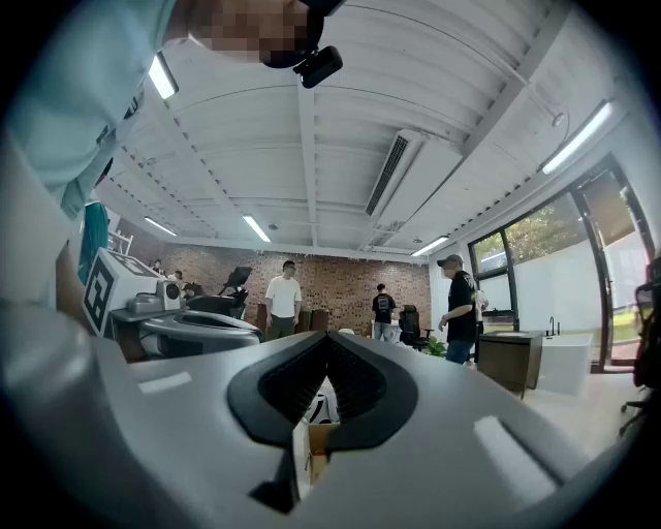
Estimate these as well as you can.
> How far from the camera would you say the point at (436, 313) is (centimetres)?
372.9
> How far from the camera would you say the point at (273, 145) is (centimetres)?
161.0
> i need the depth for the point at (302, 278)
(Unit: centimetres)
401.7
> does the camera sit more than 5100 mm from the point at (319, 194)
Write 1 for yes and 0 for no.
0
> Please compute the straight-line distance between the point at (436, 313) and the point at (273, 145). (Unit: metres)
5.173
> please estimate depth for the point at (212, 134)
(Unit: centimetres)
133.8
